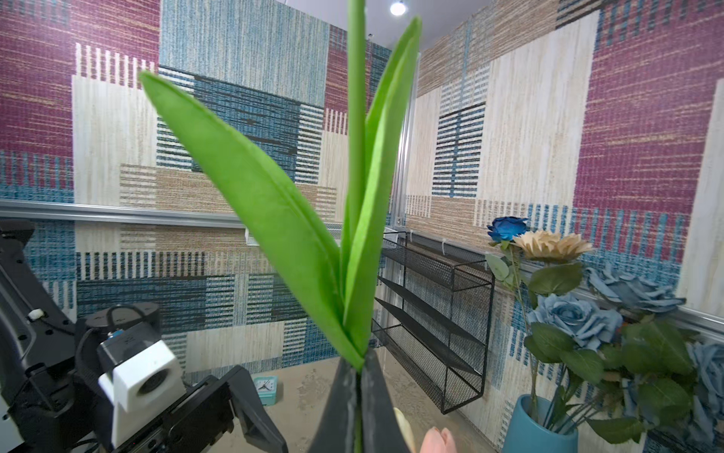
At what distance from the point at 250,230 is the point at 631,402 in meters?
0.45

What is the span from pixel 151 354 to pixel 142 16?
2.310ft

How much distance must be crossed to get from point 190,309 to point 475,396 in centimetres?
73.5

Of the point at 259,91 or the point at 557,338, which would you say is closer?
the point at 557,338

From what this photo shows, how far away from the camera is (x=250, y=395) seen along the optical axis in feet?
0.78

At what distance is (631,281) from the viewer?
0.29 metres

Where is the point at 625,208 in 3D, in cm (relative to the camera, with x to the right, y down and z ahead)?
(41.2, -2.2, 39.2)

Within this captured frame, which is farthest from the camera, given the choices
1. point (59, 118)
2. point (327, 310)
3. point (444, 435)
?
point (59, 118)

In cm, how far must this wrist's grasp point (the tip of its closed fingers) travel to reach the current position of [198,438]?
23.8

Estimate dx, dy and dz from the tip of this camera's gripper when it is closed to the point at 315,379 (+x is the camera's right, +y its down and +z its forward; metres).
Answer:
(-0.115, 0.351, 0.603)

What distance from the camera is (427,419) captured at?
60.9 cm

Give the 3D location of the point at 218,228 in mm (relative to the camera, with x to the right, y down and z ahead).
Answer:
(-371, 13, 679)

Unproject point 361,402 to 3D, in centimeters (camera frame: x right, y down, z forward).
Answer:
(0.1, 4.8, 7.3)

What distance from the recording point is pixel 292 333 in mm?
809

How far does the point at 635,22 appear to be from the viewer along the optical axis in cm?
37.7

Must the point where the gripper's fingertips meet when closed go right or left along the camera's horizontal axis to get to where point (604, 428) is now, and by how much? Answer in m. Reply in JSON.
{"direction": "right", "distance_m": 0.247}

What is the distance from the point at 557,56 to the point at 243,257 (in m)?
0.82

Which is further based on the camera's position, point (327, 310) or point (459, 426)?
point (459, 426)

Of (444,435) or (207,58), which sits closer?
(444,435)

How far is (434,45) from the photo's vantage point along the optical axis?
2.493 ft

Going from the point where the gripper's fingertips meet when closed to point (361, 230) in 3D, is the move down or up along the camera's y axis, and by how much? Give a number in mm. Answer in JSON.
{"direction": "up", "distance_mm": 49}

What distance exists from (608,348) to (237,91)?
0.83 m

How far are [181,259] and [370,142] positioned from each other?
2.426 feet

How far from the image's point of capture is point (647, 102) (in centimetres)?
36.8

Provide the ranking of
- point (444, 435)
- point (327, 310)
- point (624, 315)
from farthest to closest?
point (624, 315) > point (444, 435) > point (327, 310)

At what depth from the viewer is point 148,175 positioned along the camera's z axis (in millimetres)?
596

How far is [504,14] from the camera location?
0.56 meters
